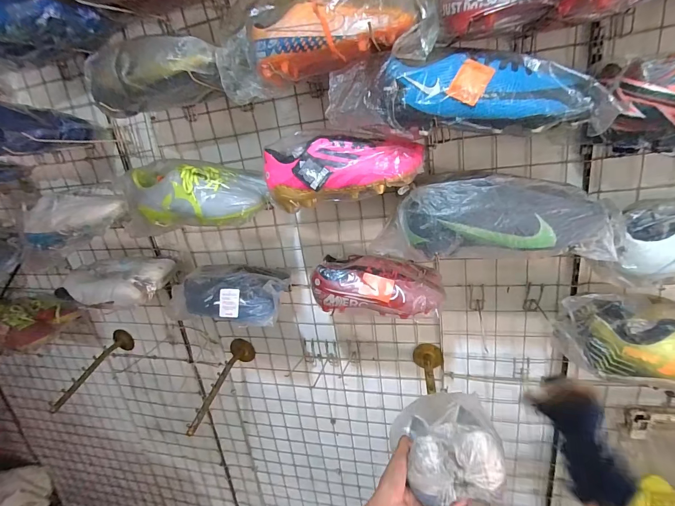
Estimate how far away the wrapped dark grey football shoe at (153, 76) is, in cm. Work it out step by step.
Edge pixels: (85, 85), (215, 62)
True span across the line of sight ≈ 21.3 cm
Span in pixels = √((215 - 85)² + (85 - 62)²) = 132 px
Focal length ≈ 330 px
Distance = focal length × true span / span in pixels = 330 × 21.3 / 132 = 53.2 cm
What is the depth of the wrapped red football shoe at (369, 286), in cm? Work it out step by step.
Edge pixels: (309, 280), (444, 291)
True span across the line of sight ≈ 25.4 cm
Span in pixels = √((444 - 309)² + (291 - 280)²) = 135 px
Distance = focal length × true span / span in pixels = 330 × 25.4 / 135 = 62.1 cm
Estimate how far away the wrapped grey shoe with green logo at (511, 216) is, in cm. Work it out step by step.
Edge pixels: (377, 236), (623, 235)
True span across the line of sight ≈ 36.9 cm
Span in pixels = √((623 - 377)² + (236 - 235)²) = 246 px
Distance = focal length × true span / span in pixels = 330 × 36.9 / 246 = 49.5 cm
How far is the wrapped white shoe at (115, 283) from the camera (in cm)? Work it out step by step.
Edge pixels: (55, 289), (170, 279)
True span across the line of sight ≈ 26.8 cm
Span in pixels = √((170 - 55)² + (289 - 279)²) = 115 px
Distance = focal length × true span / span in pixels = 330 × 26.8 / 115 = 76.9 cm
